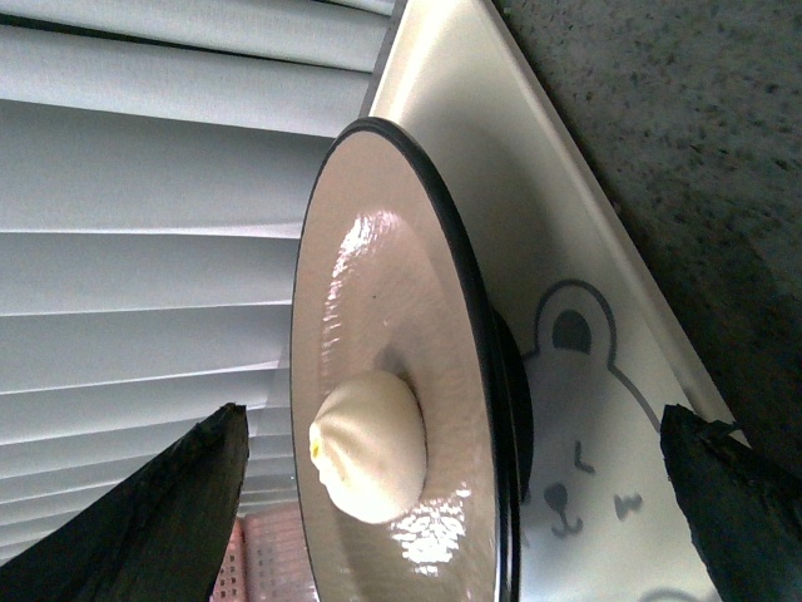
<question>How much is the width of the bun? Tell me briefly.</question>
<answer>The bun measures 4.5 cm across.</answer>
